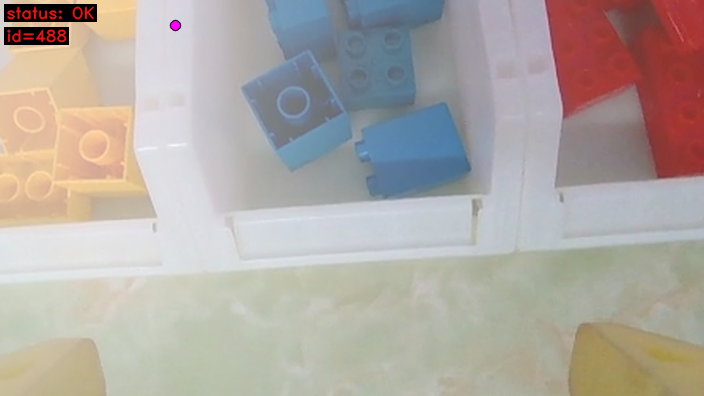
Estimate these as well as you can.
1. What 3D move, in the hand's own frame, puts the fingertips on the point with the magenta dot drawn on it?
left: 0.05 meters; up: 0.01 meters; forward: 0.14 meters
